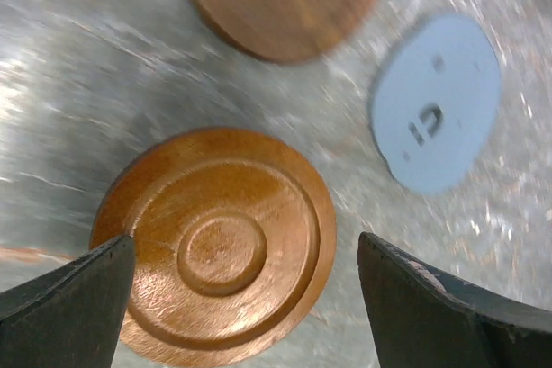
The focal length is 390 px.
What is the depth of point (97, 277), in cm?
11.4
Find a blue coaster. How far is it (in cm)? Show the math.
Pixel: (435, 103)
Endpoints: (396, 178), (475, 21)
Apparent span = √((475 − 396)² + (178 − 21)²) = 176 px
Real span ≈ 8.8 cm
Depth = focal length × real span / apparent span = 390 × 8.8 / 176 = 19.5 cm
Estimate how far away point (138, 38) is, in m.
0.142
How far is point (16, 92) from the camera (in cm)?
13.3
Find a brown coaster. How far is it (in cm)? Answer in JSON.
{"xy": [216, 248], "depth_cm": 16.3}
